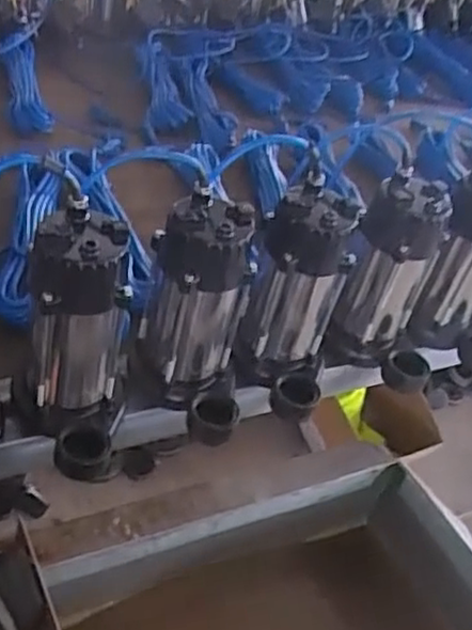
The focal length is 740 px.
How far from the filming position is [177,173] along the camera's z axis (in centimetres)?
119.1

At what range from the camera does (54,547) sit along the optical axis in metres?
0.68

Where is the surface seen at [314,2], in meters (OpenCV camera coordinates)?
(0.180, -0.720, 1.715)

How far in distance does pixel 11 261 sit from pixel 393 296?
47.9 cm

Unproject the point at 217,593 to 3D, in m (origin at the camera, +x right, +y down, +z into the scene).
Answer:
(-0.021, 0.305, 0.818)

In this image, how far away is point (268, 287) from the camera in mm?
832

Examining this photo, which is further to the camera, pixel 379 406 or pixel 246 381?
pixel 379 406

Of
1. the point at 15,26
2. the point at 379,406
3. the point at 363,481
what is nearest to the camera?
the point at 363,481

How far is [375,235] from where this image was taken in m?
0.85

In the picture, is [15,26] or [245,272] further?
[15,26]

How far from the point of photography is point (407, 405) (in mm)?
1762

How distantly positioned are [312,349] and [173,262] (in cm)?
24.5

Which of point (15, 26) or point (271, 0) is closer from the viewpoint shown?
point (15, 26)

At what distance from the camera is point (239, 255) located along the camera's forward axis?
715mm

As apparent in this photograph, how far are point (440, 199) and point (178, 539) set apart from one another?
1.569ft

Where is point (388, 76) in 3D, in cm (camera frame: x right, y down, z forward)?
(32.6, -51.3, 160.7)

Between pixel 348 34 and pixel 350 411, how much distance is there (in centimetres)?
89.8

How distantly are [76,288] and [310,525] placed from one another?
392 mm

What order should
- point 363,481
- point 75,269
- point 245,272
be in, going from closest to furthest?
point 75,269 < point 245,272 < point 363,481

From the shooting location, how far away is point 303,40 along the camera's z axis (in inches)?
65.31

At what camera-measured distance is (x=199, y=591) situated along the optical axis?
2.678ft

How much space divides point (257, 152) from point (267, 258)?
1.550 ft

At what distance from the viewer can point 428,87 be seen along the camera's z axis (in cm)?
162.9
